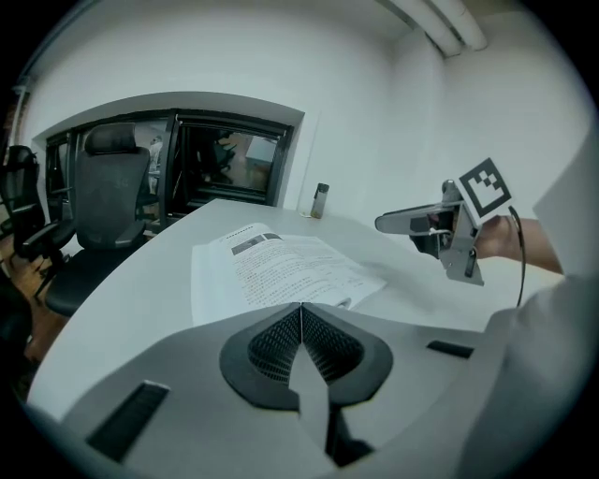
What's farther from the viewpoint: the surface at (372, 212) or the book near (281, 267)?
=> the surface at (372, 212)
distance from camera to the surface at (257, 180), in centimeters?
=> around 151.9 cm
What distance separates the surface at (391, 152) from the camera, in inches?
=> around 30.9 in
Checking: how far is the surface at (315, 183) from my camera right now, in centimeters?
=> around 88.3 cm
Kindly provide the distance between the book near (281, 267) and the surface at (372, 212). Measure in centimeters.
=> around 94.3 cm
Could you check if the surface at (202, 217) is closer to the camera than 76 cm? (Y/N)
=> Y
